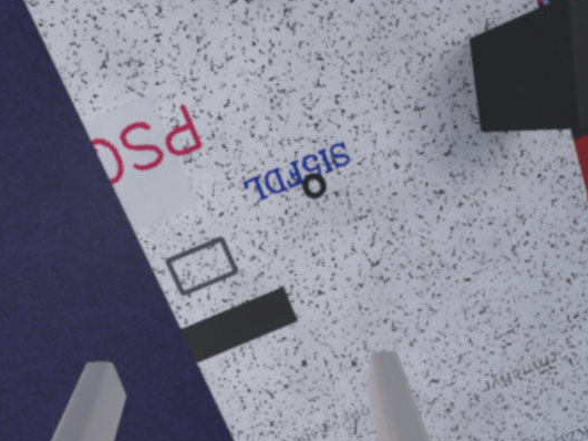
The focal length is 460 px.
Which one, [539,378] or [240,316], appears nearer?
[240,316]

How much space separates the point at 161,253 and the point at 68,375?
79.5cm

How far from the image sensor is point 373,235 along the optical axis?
32.7cm

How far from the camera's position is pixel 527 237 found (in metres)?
0.34

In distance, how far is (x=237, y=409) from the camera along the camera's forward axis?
0.34m

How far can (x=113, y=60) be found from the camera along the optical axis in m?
0.29

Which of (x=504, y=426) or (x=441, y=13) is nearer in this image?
(x=441, y=13)

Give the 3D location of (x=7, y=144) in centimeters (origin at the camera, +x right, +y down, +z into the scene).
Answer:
(-54.5, -14.4, 84.9)

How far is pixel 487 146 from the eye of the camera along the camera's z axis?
32.7 cm

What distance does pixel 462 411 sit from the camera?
0.36 meters

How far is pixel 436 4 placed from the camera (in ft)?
1.00

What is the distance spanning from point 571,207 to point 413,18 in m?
0.18

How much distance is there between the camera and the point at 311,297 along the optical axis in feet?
1.08

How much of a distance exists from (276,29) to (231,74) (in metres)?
0.04

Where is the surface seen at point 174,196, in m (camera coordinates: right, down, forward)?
(-0.081, -0.016, 0.305)

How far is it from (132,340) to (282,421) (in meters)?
0.69
